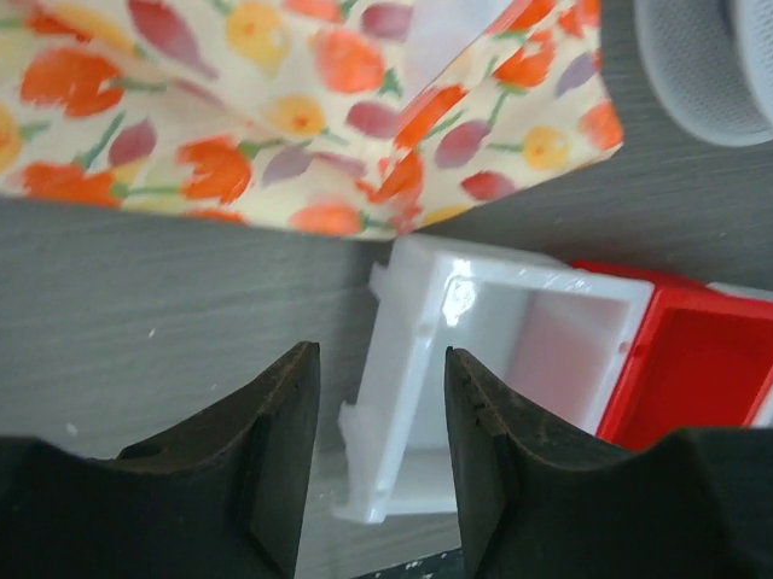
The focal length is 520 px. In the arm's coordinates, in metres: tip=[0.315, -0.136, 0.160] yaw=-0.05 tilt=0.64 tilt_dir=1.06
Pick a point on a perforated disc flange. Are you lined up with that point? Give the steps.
Perforated disc flange: pixel (685, 41)
Going straight down, the gripper lands at: (299, 248)
Offset right in the image ≈ 0.227 m
Offset up in the image ≈ 0.110 m
Image right, in the arm's axes = (cos(yaw), sin(yaw)) = (cos(-0.05), sin(-0.05)) = (0.999, -0.050)
Image up, in the arm's axes = (-sin(yaw), cos(yaw)) = (0.050, 0.999)
Move = offset right × image right + offset up × image up = 0.227 × (0.999, -0.050) + 0.110 × (0.050, 0.999) = (0.232, 0.099) m
Goal = tip + move = (0.315, -0.136) + (0.232, 0.099) = (0.547, -0.037) m
Length of the move = √(0.232² + 0.099²) = 0.252 m
Lined up (within 0.02 m)? 0.252 ≥ 0.02, so no
